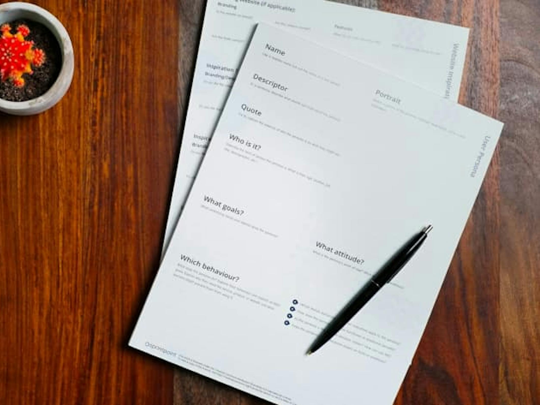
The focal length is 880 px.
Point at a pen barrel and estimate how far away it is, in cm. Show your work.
Location: (345, 315)
Endpoints: (310, 351), (375, 283)
Size in the image = sqrt((375 - 310)^2 + (351 - 283)^2) = 94 px
Actual size ≈ 7.7 cm
Distance from the camera = focal length * actual size / size in the image = 880 * 7.7 / 94 = 72.1 cm
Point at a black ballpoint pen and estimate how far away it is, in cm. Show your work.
Location: (370, 289)
Endpoints: (307, 354), (430, 225)
Size in the image = sqrt((430 - 307)^2 + (354 - 225)^2) = 178 px
Actual size ≈ 14.5 cm
Distance from the camera = focal length * actual size / size in the image = 880 * 14.5 / 178 = 71.7 cm
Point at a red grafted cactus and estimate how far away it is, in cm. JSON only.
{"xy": [10, 55], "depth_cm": 64.2}
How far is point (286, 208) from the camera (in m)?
0.726
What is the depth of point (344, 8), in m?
0.733
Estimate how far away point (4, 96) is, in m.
0.679
